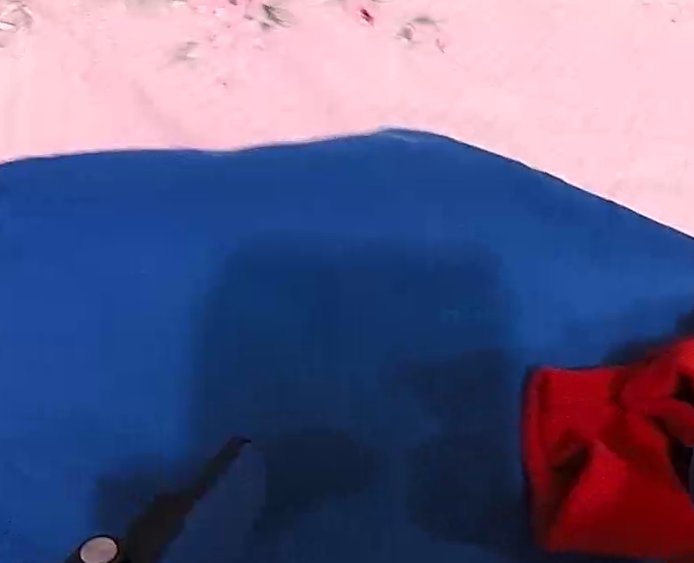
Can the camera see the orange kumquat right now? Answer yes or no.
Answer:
No
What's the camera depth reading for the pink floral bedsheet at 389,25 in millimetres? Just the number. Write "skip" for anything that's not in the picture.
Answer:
247
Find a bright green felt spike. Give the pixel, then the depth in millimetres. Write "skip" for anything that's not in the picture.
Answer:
skip
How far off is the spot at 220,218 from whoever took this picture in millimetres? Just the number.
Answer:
166
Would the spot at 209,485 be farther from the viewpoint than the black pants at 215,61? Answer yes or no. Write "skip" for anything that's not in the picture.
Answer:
skip
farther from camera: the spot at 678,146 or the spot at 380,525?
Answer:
spot at 678,146
